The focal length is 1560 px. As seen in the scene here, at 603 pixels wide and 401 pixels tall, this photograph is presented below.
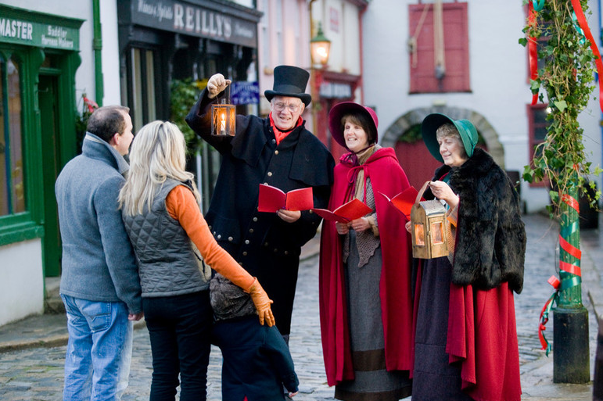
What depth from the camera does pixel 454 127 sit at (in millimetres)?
8790

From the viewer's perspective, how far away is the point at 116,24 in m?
19.7

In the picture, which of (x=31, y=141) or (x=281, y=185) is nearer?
(x=281, y=185)

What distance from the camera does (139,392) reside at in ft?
35.7

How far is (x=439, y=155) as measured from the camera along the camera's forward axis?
934cm

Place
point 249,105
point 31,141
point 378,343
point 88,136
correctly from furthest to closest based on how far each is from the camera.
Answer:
point 249,105 → point 31,141 → point 378,343 → point 88,136

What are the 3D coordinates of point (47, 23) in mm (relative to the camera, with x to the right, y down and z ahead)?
(-2601, -1809, 15976)

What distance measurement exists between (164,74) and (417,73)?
989 inches

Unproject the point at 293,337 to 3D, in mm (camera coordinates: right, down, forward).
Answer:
(-73, 1281, 14612)

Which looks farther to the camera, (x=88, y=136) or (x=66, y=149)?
(x=66, y=149)

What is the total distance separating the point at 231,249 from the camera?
9381 millimetres

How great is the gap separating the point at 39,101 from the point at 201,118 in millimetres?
8249

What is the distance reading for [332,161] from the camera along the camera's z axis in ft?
32.8

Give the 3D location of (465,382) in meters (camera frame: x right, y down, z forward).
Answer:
(0.89, 0.99, 8.50)

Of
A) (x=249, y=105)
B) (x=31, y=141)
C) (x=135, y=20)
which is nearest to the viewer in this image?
(x=31, y=141)

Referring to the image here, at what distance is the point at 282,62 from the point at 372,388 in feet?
80.5

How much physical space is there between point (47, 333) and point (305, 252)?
43.1 feet

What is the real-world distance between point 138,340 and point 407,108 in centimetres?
3341

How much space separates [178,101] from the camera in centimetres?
2223

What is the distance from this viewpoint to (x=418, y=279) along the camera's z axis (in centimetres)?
921

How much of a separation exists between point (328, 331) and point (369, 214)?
78 centimetres

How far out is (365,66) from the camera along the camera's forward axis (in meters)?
47.6

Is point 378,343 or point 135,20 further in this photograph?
point 135,20
